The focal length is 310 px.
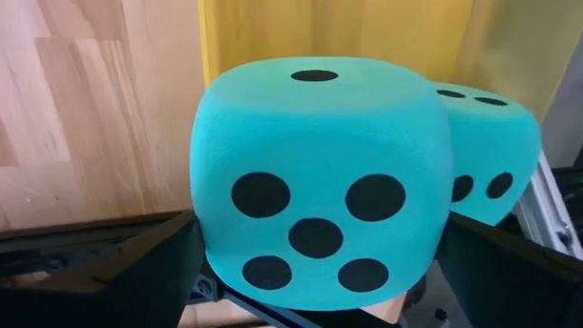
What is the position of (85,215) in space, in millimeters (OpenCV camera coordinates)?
(-135, 34, 201)

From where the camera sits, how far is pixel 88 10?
0.502 feet

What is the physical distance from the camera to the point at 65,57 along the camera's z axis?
0.159m

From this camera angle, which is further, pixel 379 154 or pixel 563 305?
pixel 379 154

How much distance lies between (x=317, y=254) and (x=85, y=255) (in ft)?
0.558

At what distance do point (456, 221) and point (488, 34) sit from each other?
163 mm

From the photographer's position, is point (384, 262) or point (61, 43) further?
point (61, 43)

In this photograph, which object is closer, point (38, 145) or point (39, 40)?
point (39, 40)

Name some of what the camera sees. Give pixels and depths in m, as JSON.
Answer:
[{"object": "teal die", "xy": [318, 182], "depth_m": 0.085}]

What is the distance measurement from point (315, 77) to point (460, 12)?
6.17 inches

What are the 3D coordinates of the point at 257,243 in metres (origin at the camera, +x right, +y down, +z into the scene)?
(-0.011, 0.024, 0.095)

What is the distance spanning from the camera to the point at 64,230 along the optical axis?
0.645 feet

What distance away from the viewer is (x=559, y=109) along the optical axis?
1443 mm

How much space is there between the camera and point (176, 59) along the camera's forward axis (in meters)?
0.174

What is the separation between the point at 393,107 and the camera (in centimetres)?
8.5

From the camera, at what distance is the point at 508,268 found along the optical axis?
0.073m

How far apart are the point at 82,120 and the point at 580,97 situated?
6.275ft

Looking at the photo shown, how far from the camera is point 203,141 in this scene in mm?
87
